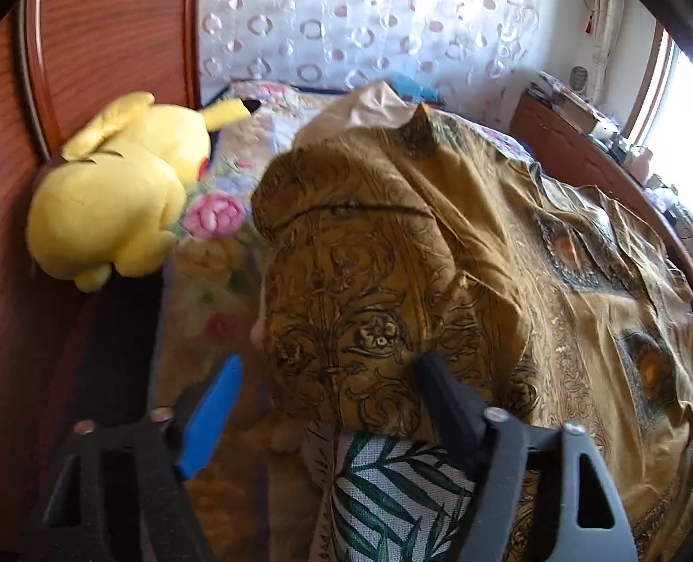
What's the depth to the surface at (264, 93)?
Approximately 0.937 m.
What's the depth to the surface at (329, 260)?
Approximately 0.131 m.
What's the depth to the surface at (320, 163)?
Approximately 0.158 m.
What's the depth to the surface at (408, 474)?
Approximately 0.092 m.
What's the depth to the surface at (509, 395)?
Approximately 0.103 m.
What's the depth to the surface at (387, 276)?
Approximately 0.121 m.
